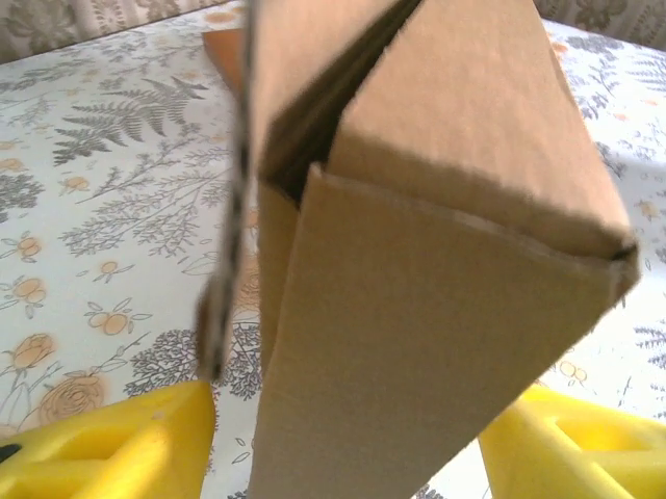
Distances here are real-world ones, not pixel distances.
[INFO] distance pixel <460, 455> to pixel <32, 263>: 257 mm.
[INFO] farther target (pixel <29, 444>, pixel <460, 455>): Pixel <460, 455>.
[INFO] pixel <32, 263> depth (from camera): 238 mm.
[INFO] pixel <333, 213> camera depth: 48 mm.
